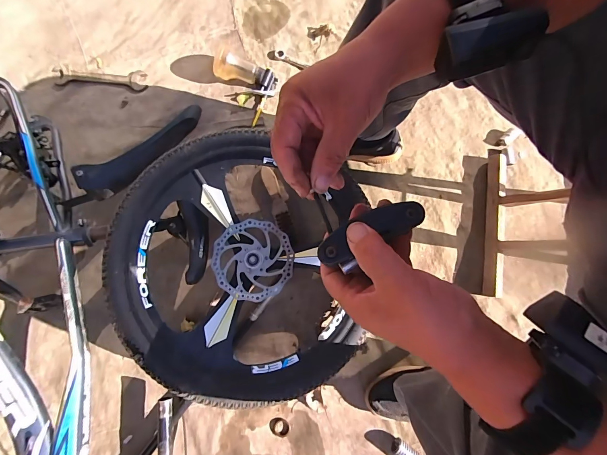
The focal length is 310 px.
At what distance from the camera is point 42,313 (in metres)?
0.743

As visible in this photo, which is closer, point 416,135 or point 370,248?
point 370,248

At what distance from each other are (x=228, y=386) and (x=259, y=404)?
0.213 feet

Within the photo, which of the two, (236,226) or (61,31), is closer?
(236,226)

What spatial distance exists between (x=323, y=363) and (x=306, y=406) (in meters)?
0.150

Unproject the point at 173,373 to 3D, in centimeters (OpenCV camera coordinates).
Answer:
(-23.1, 25.9, 55.5)

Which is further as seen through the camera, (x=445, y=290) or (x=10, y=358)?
(x=10, y=358)

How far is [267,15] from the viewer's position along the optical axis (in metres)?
0.884

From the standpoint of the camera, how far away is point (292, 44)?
0.857 m

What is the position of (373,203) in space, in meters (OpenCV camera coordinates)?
(0.166, -0.056, 0.747)

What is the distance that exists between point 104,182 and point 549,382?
30.50 inches

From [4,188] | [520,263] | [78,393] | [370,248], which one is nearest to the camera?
[370,248]

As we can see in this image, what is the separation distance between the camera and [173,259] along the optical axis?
77.2 cm

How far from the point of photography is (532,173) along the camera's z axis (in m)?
0.713

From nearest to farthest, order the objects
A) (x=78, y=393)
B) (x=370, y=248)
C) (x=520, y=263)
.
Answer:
(x=370, y=248)
(x=78, y=393)
(x=520, y=263)

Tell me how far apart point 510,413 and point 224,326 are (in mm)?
497

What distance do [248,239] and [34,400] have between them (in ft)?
1.517

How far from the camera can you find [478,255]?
0.692 m

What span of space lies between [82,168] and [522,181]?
97.4 centimetres

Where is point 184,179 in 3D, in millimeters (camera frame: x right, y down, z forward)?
(-235, -95, 622)

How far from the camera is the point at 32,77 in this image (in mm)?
883

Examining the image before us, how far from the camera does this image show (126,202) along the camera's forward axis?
588mm

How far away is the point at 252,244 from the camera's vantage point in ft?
1.970
